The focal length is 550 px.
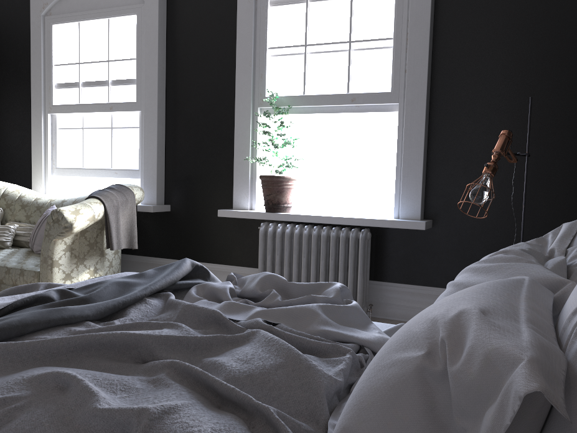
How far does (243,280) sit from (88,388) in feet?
4.14

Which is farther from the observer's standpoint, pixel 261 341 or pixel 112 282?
pixel 112 282

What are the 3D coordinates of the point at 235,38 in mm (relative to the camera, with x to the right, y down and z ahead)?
(-523, -1758, 5499)

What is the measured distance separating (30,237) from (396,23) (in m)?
3.93

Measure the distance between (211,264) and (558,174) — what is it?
335cm

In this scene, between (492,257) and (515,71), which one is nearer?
(492,257)

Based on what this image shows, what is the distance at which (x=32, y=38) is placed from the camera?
6.48 m

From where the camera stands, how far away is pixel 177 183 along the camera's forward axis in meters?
5.88

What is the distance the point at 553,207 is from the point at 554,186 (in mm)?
163

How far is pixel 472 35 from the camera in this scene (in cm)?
456

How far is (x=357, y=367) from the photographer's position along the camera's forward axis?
1695 millimetres

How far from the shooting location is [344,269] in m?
4.75

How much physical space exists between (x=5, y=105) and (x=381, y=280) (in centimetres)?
516

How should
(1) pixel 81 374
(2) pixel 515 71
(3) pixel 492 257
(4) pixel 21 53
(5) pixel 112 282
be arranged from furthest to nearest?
(4) pixel 21 53 → (2) pixel 515 71 → (5) pixel 112 282 → (3) pixel 492 257 → (1) pixel 81 374

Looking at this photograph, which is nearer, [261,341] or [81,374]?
[81,374]

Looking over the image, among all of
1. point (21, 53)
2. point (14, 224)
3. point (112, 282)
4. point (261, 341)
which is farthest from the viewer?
point (21, 53)

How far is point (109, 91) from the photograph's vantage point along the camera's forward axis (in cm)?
610

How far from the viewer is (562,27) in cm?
427

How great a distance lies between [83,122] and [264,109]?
92.1 inches

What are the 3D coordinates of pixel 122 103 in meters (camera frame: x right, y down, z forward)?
(-1.80, -1.22, 6.00)

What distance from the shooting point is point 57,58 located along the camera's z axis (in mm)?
6402

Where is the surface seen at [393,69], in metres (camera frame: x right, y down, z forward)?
(0.90, -1.25, 4.74)

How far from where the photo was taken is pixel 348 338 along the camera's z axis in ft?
6.01
